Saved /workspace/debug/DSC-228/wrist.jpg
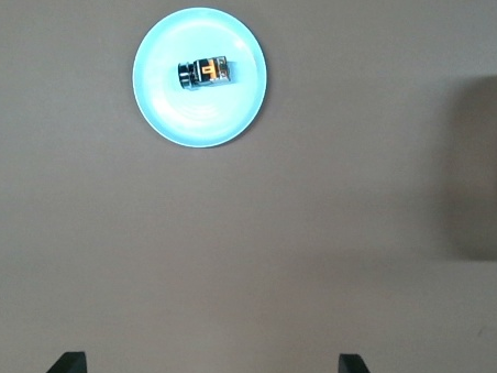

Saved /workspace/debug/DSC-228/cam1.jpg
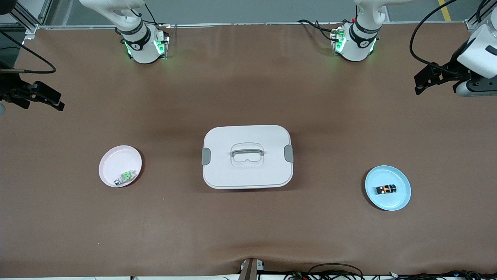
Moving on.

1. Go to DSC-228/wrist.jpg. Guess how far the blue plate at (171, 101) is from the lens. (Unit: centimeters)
60.3 centimetres
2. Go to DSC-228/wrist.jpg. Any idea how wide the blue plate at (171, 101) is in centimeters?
18.6 centimetres
